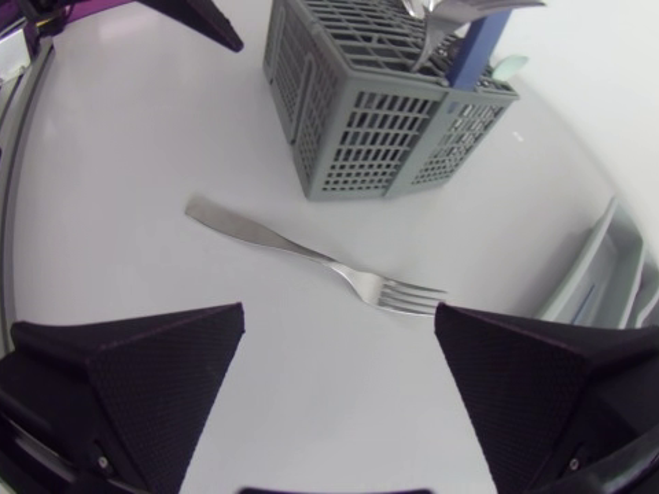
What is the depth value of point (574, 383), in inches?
1.5 inches
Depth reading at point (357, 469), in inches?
6.2 inches
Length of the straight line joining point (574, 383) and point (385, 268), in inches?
7.5 inches
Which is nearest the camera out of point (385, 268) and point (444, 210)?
Point (385, 268)
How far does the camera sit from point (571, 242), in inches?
12.0 inches
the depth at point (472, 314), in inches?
3.1 inches
